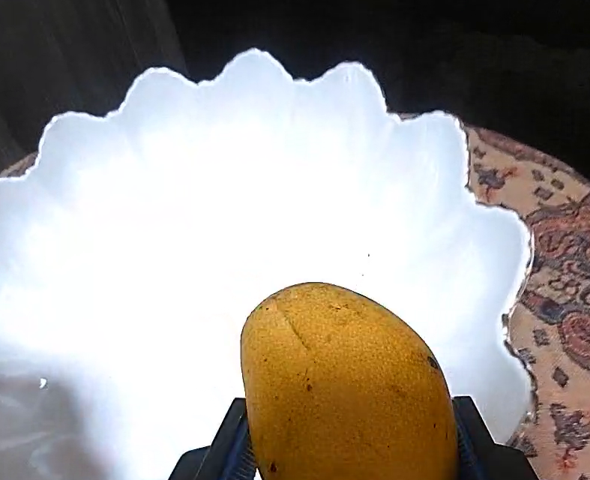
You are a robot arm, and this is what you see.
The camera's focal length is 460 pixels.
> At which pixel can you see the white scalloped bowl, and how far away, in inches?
x=165, y=190, 10.2 inches
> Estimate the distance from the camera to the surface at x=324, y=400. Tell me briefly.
The depth is 3.6 inches.
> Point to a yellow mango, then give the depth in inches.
x=348, y=423, 3.4 inches
